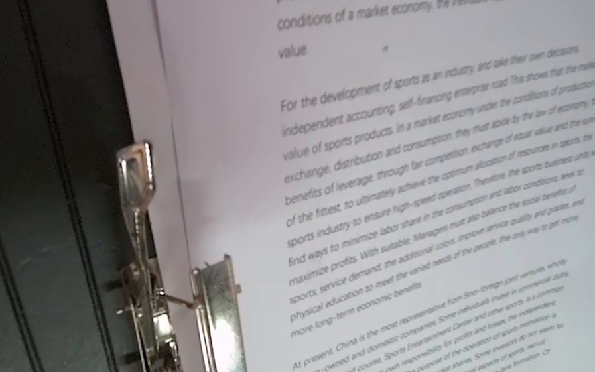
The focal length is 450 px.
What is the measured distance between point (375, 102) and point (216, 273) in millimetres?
75

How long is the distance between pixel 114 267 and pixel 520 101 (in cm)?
15.8

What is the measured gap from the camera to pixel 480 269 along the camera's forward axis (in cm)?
20.5

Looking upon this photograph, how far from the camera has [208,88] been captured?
0.12 m

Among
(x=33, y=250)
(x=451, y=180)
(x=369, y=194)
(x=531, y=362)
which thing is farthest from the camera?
(x=531, y=362)

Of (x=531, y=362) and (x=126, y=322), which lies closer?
(x=126, y=322)

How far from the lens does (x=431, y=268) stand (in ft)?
0.62

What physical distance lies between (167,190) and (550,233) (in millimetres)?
178

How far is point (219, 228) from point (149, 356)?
42 mm

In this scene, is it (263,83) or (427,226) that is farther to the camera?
(427,226)

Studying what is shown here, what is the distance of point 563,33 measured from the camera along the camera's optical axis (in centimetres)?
19.8

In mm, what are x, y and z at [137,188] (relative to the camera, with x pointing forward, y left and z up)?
(110, 41, -1)

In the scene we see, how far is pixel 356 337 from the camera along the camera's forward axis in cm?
17.5

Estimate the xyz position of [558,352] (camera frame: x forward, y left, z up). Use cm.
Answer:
(25.5, -13.1, -8.3)

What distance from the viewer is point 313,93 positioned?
0.468 ft

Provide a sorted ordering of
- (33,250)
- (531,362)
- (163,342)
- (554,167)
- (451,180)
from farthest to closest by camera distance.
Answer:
(531,362)
(554,167)
(451,180)
(163,342)
(33,250)

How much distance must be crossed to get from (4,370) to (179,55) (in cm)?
9.3

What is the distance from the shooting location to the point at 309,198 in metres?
0.15

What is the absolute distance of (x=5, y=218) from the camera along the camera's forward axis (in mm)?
100

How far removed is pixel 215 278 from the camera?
0.12 metres

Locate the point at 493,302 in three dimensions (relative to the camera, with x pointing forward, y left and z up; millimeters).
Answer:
(215, -84, -50)

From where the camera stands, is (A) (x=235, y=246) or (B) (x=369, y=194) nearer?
(A) (x=235, y=246)
